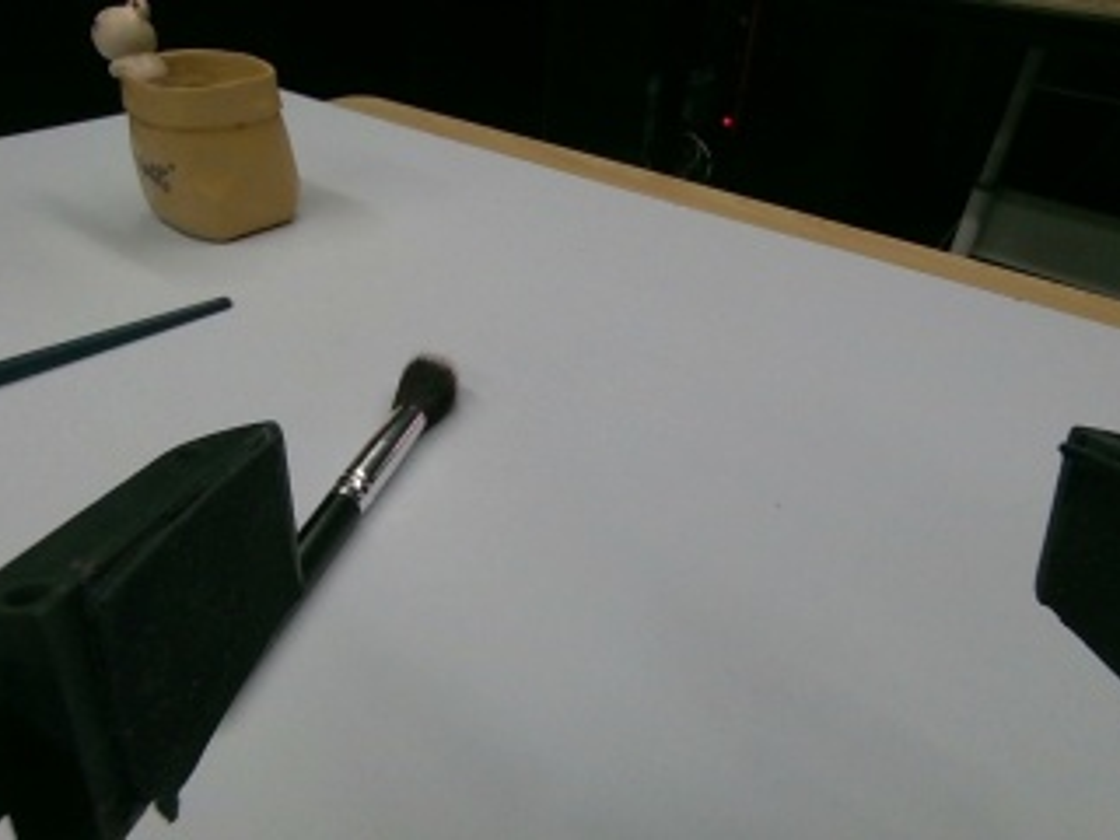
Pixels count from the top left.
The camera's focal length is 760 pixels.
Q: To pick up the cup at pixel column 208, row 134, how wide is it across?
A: 7.5 cm
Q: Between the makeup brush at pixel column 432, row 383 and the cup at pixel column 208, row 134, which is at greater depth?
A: the cup
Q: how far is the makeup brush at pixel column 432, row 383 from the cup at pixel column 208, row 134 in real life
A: 20.1 cm
